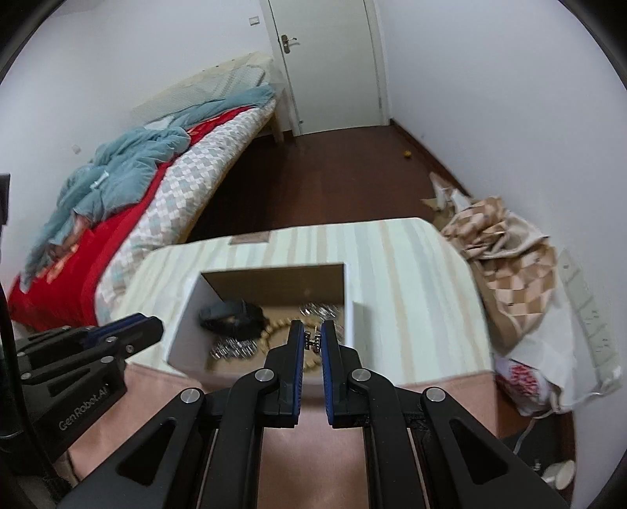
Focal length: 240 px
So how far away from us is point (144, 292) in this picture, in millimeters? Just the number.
361

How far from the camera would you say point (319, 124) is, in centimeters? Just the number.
198

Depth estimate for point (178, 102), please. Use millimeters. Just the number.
1576

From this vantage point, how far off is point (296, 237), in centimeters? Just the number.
38

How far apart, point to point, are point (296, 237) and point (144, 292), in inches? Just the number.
12

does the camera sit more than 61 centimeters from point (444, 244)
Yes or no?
No.

